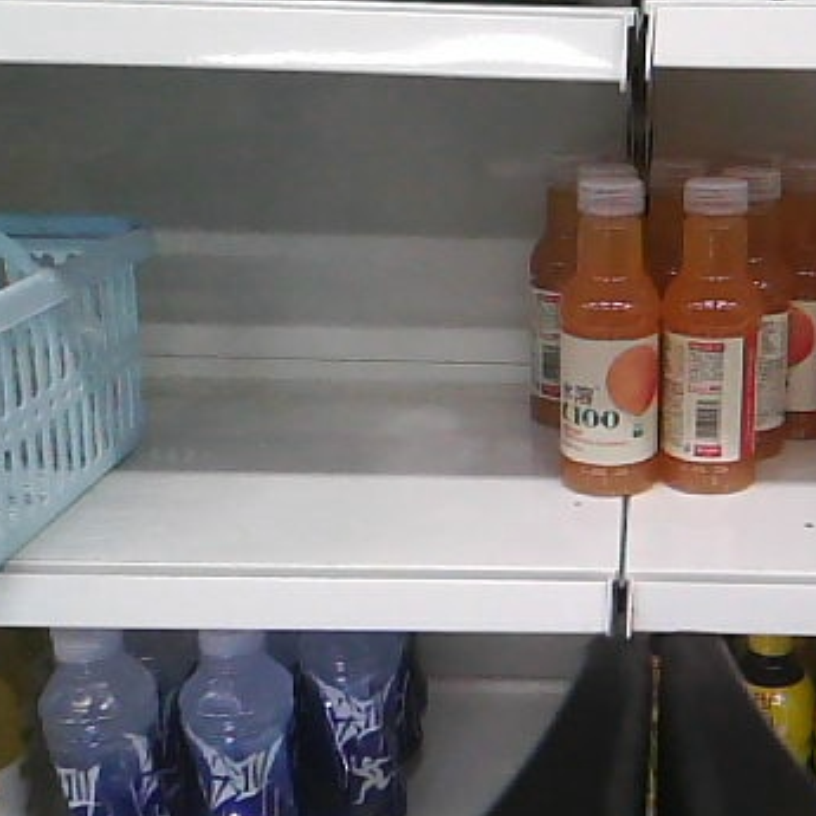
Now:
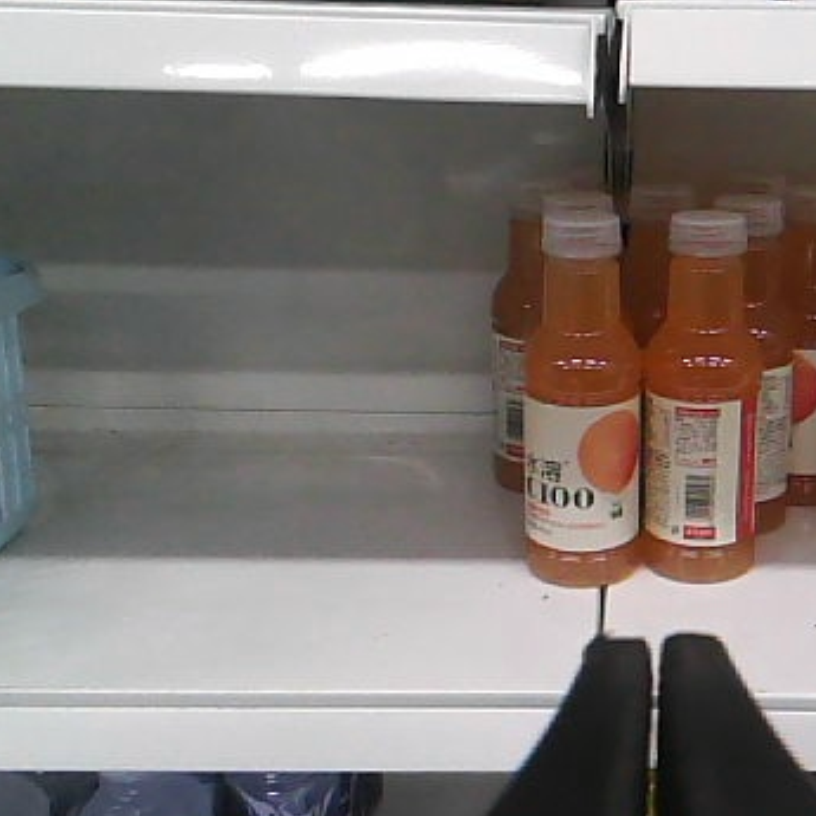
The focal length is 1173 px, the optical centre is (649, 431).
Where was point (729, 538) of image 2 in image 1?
[733, 456]
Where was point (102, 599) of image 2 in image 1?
[209, 500]
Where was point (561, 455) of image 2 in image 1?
[592, 381]
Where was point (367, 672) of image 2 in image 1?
[433, 554]
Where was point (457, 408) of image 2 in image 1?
[500, 358]
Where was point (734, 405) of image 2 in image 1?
[737, 341]
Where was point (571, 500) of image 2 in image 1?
[600, 421]
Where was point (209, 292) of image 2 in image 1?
[282, 255]
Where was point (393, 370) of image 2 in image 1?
[442, 325]
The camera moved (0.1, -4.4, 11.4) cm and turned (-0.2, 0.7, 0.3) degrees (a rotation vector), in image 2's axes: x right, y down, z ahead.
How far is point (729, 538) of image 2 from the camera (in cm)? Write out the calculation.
In image 1: (733, 456)
Lens distortion: small
Without the rotation = (733, 456) rotated by (0.2, -0.7, -0.3) degrees = (719, 451)
Parallax in y = 451 − 538 = -87 px
Pixels from centre = 451 − 431 = 20 px
Depth = (focal length × move down − pixels from centre × move ahead) ÷ parallax = (1173 × (-4.4) − 20 × 11.4) ÷ (-87) = (-5161.2 − 228) ÷ (-87) = -5389.2 ÷ (-87) = 61.9 cm
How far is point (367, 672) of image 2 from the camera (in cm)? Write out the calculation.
In image 1: (433, 554)
Lens distortion: small
Without the rotation = (433, 554) rotated by (0.2, -0.7, -0.3) degrees = (419, 551)
Parallax in y = 551 − 672 = -121 px
Pixels from centre = 551 − 431 = 120 px
Depth = (focal length × move down − pixels from centre × move ahead) ÷ parallax = (1173 × (-4.4) − 120 × 11.4) ÷ (-121) = (-5161.2 − 1368) ÷ (-121) = -6529.2 ÷ (-121) = 54.0 cm
